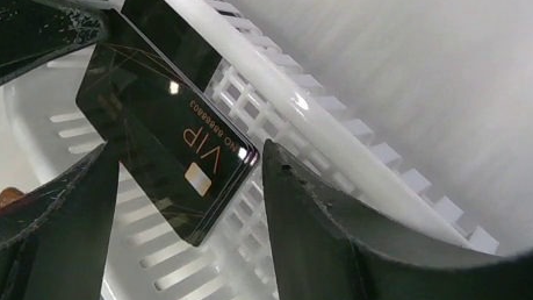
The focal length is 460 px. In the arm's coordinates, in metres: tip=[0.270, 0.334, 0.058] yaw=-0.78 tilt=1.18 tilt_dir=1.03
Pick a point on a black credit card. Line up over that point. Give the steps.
Black credit card: at (182, 151)
Where the gripper would land: (214, 158)
Gap right in the image ≈ -0.013 m
Gap up in the image ≈ 0.004 m
Image right, in the arm's axes = (cos(yaw), sin(yaw)) = (cos(-0.78), sin(-0.78)) = (0.711, -0.703)
Image up, in the arm's axes = (-sin(yaw), cos(yaw)) = (0.703, 0.711)
Move = gap right × image right + gap up × image up = -0.013 × (0.711, -0.703) + 0.004 × (0.703, 0.711) = (-0.006, 0.012) m
Goal = tip + move = (0.270, 0.334) + (-0.006, 0.012) = (0.264, 0.346) m
Distance to move = √((-0.006)² + 0.012²) = 0.013 m
Lined up before the move (within 0.02 m)? 0.013 < 0.02, so yes
